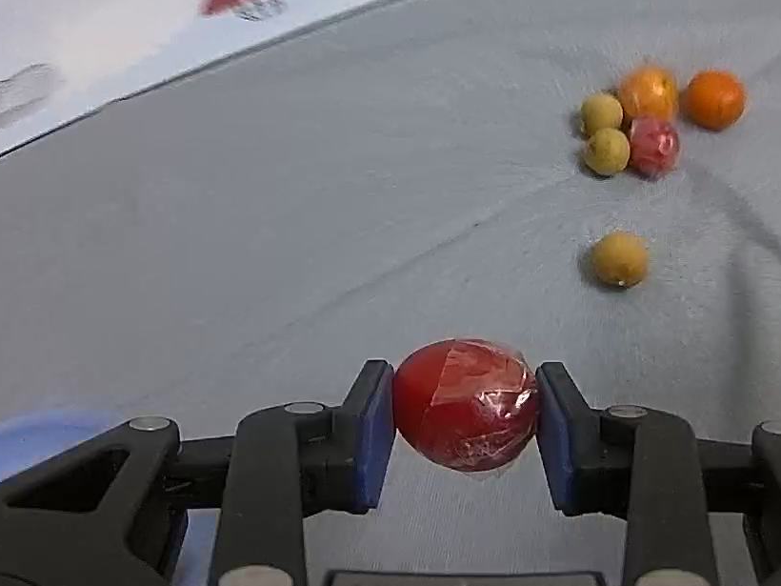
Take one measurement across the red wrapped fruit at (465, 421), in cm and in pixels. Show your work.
Actual size: about 2.6 cm
Endpoints: (465, 339), (465, 472)
Size in the image = 472 - 339 = 133 px
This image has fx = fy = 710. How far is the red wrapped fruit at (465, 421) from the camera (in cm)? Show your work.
Distance from the camera = focal length * actual size / size in the image = 710 * 2.6 / 133 = 13.9 cm
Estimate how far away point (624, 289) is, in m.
0.343
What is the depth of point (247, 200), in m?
0.370
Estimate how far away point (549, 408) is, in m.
0.123
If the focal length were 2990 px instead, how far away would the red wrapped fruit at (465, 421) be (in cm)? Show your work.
Distance from the camera = focal length * actual size / size in the image = 2990 * 2.6 / 133 = 58.5 cm
